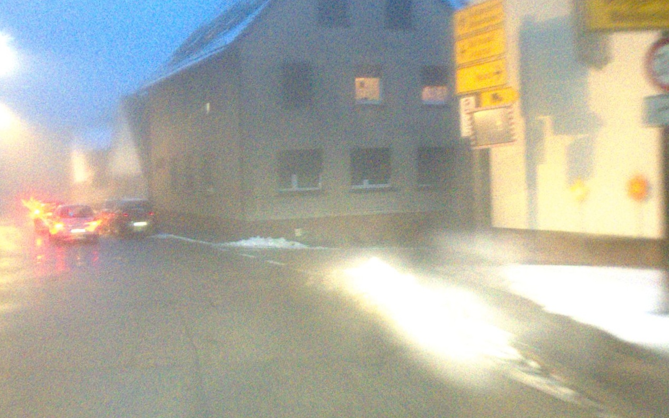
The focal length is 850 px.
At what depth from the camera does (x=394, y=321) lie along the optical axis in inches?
438

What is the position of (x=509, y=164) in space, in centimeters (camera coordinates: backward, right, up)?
(-1713, 354, 86)

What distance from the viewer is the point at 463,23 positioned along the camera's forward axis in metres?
16.4

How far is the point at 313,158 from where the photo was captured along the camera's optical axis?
102ft

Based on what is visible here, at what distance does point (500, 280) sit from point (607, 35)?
205 inches

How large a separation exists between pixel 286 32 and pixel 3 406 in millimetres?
24826

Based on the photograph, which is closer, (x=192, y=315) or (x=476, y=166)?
(x=192, y=315)

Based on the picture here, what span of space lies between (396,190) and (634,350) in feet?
79.1

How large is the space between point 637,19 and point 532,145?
308 inches

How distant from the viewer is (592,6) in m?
8.86

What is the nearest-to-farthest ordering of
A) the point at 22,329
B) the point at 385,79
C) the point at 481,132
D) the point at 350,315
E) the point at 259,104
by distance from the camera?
1. the point at 22,329
2. the point at 350,315
3. the point at 481,132
4. the point at 259,104
5. the point at 385,79

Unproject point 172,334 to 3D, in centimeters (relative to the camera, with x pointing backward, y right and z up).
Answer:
(-1016, -193, -143)

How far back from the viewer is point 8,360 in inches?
336

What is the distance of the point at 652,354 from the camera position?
26.3 ft

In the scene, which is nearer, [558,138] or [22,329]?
[22,329]

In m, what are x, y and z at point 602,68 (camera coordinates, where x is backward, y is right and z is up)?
(-14.62, 4.63, 2.31)

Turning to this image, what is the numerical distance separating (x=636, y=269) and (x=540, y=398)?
7.00 meters

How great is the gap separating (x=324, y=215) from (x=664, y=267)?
18286 millimetres

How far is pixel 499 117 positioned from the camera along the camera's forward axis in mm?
15217

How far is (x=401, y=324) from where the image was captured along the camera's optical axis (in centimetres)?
1071

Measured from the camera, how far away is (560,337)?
8.81m

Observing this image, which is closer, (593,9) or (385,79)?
(593,9)

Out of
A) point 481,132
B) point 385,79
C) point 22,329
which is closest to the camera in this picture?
point 22,329
